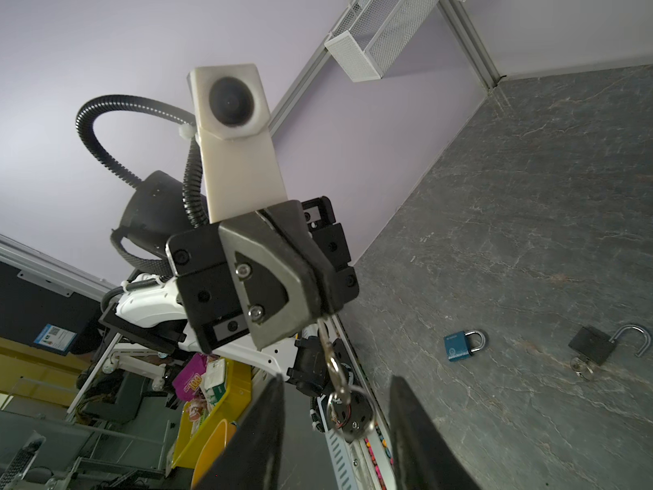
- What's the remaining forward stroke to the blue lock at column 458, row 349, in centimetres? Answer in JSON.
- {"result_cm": 24.6}
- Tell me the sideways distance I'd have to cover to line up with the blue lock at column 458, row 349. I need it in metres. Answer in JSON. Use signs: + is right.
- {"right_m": 0.195}
